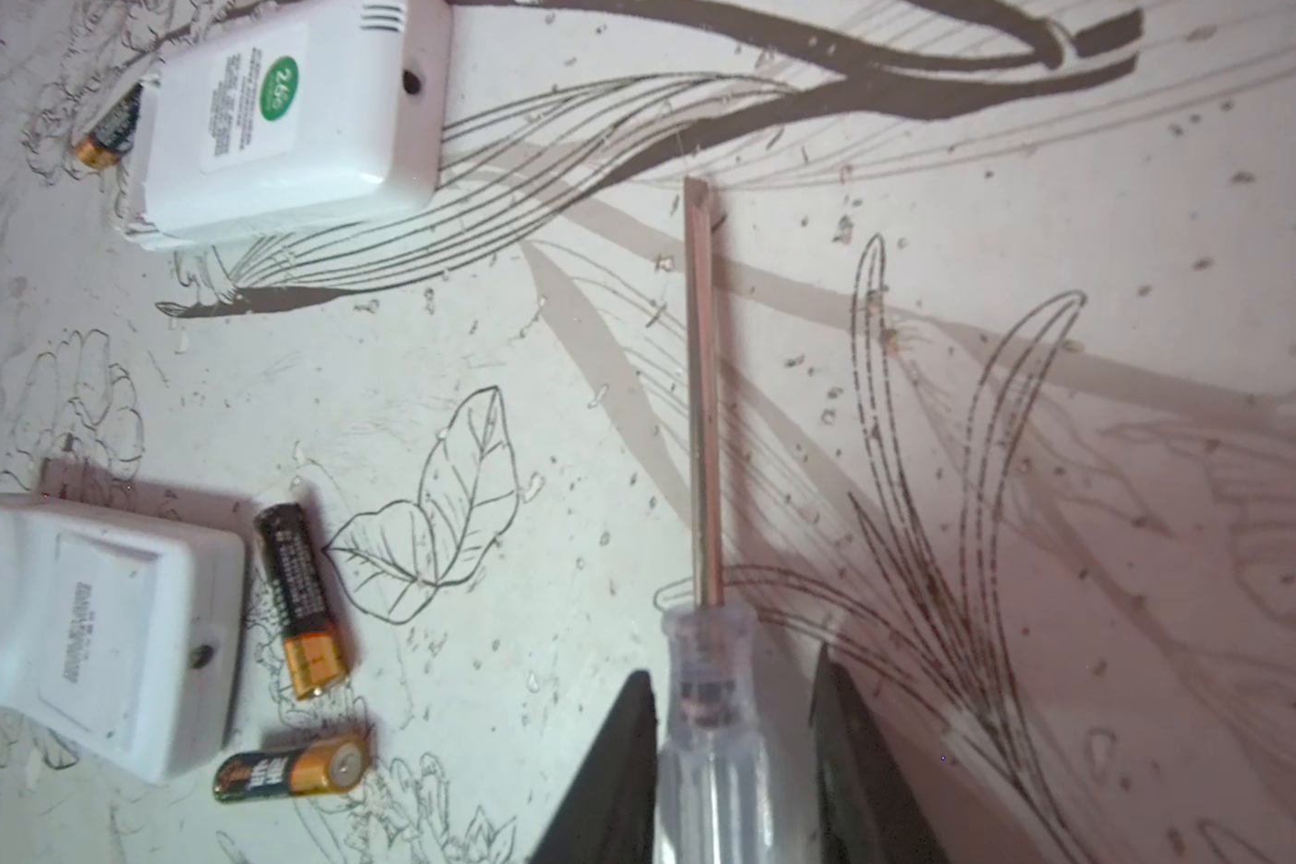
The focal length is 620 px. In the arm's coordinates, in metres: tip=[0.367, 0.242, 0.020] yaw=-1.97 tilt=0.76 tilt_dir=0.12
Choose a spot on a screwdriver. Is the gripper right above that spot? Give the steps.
Screwdriver: at (707, 769)
Going straight down, the gripper lands at: (727, 706)
Offset right in the picture ~ -0.003 m
Offset up in the picture ~ -0.009 m
Picture right, in the arm's axes = (cos(yaw), sin(yaw)) = (cos(-1.97), sin(-1.97)) = (-0.389, -0.921)
Picture up, in the arm's axes = (-sin(yaw), cos(yaw)) = (0.921, -0.389)
Move = offset right * picture right + offset up * picture up = -0.003 * (-0.389, -0.921) + (-0.009) * (0.921, -0.389) = (-0.007, 0.006) m
Goal = tip + move = (0.367, 0.242) + (-0.007, 0.006) = (0.360, 0.248) m
Length of the move = sqrt((-0.007)**2 + 0.006**2) = 0.009 m
Lined up (within 0.02 m)? 0.009 < 0.02, so yes
